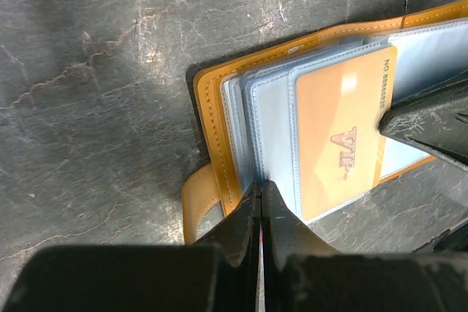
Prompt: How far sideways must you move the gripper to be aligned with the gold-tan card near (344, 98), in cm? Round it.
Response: 4 cm right

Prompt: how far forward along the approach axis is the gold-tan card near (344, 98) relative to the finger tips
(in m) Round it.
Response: roughly 0.03 m

